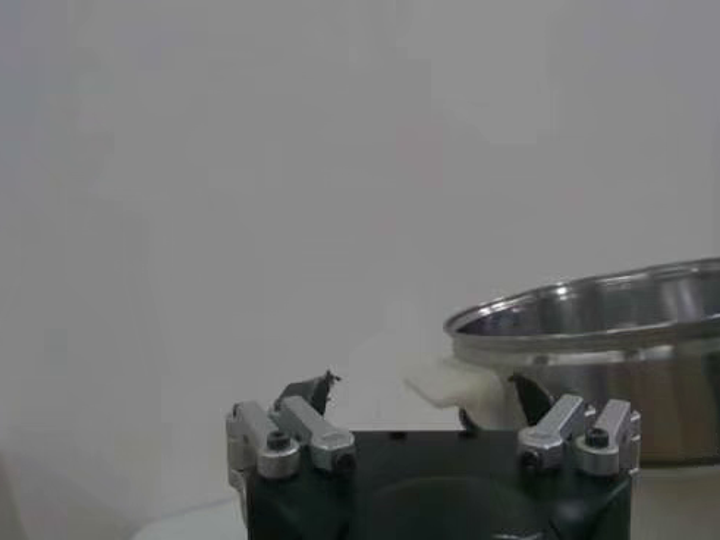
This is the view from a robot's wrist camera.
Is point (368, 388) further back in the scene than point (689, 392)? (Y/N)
Y

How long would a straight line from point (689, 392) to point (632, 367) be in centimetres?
2.7cm

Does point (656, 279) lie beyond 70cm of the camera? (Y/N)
N

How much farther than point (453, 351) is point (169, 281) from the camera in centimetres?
30.3cm

